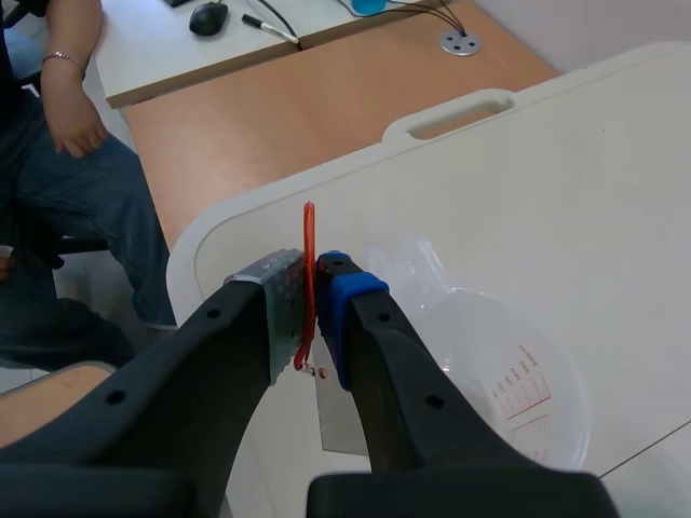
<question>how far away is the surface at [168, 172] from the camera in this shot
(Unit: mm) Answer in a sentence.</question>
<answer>The camera is separated from the surface at [168, 172] by 631 mm.</answer>
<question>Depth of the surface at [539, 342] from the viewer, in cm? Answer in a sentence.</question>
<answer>The surface at [539, 342] sits 26.7 cm from the camera.</answer>
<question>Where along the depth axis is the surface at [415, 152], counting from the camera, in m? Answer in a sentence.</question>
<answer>The range from the camera to the surface at [415, 152] is 0.344 m.</answer>
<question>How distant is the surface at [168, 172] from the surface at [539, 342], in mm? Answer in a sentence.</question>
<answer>Between the surface at [539, 342] and the surface at [168, 172], the distance is 566 mm.</answer>
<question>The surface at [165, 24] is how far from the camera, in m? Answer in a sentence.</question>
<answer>The range from the camera to the surface at [165, 24] is 0.798 m.</answer>
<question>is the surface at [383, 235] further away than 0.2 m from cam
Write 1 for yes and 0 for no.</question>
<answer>1</answer>
